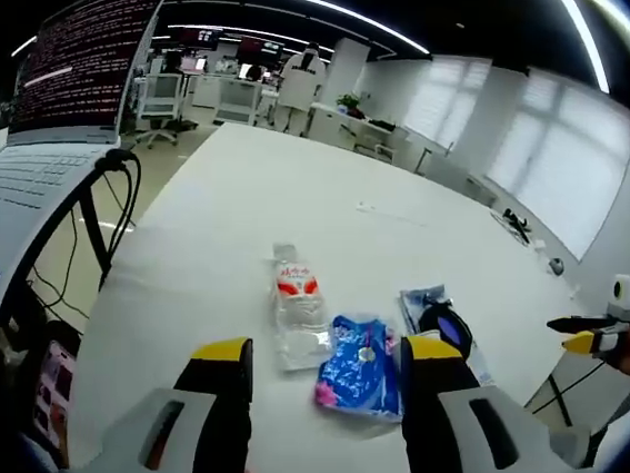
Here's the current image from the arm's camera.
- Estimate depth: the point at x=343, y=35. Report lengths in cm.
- Around 429.6 centimetres.
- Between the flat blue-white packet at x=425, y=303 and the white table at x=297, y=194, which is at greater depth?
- The white table.
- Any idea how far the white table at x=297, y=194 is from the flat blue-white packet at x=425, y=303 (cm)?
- Around 36.8 centimetres.
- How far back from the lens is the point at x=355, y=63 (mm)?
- Around 4858 millimetres.
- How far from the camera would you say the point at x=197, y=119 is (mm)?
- Around 3440 millimetres.
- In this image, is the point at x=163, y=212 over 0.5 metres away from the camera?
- No.
